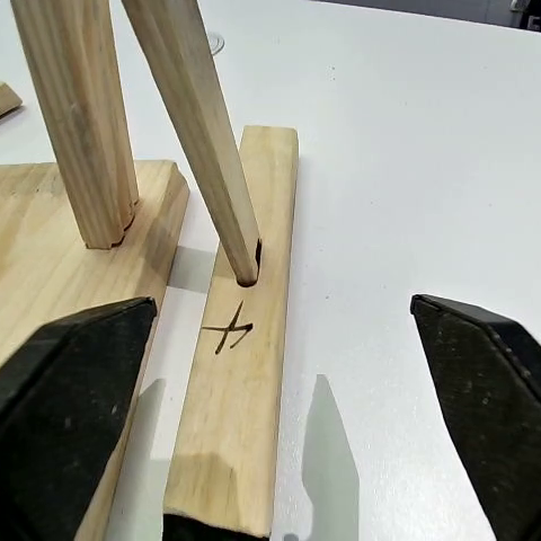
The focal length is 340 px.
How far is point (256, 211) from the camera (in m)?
0.17
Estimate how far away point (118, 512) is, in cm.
13.0
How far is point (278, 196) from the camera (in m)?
0.18
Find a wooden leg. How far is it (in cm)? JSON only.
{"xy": [65, 34], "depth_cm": 10.9}
